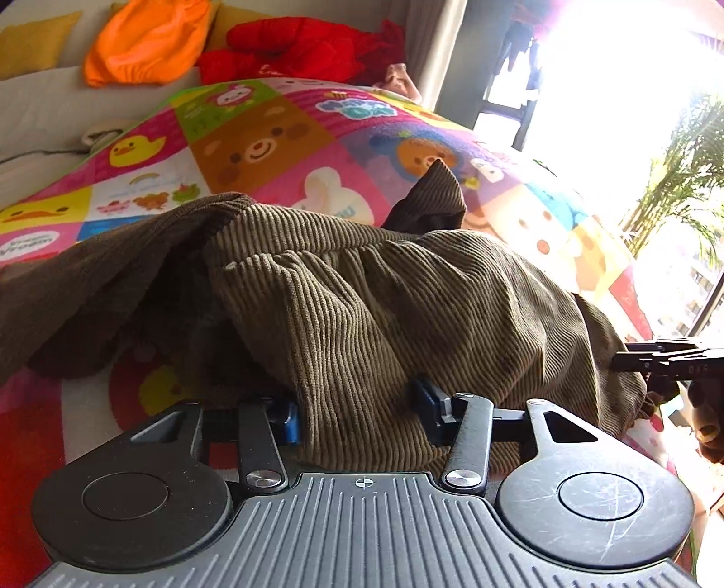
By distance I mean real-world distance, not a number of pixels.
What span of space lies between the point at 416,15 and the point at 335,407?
1070mm

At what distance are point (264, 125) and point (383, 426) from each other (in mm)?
515

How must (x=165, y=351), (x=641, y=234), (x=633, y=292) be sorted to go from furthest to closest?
1. (x=641, y=234)
2. (x=633, y=292)
3. (x=165, y=351)

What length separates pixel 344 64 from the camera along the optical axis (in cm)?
73.2

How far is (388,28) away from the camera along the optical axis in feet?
2.459

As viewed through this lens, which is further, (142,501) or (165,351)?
(165,351)

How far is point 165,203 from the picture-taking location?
16.34 inches

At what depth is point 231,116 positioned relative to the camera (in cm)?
51.0

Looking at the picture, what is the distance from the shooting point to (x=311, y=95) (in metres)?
0.527

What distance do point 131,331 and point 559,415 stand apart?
0.225 metres

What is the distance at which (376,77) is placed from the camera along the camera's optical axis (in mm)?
761

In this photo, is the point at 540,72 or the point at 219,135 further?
the point at 540,72

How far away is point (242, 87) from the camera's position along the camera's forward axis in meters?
0.570

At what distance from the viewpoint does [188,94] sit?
0.585 meters

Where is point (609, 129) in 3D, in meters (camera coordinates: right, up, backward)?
(1.787, 1.240, -1.751)

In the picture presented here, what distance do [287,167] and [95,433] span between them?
16.45 inches

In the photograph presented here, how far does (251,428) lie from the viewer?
0.080 meters

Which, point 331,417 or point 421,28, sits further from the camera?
point 421,28

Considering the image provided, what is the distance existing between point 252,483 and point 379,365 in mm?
81

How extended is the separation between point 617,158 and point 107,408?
107.02 inches

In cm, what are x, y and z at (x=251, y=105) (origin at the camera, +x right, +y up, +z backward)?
(-20.5, 35.3, -51.8)

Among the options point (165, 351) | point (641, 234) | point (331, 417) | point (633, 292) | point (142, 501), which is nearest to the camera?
point (142, 501)

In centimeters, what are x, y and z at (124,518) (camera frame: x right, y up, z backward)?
(-4.5, -4.1, -4.1)
